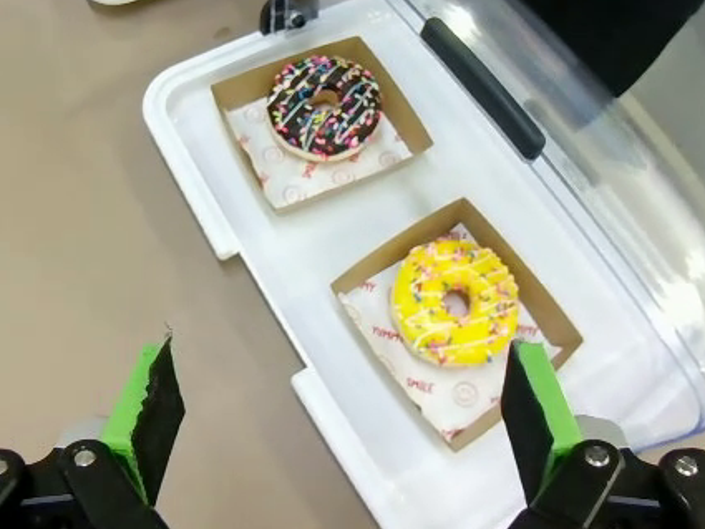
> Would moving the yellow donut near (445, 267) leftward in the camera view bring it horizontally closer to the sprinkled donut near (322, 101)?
yes
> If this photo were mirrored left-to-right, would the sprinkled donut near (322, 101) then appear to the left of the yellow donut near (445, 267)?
no
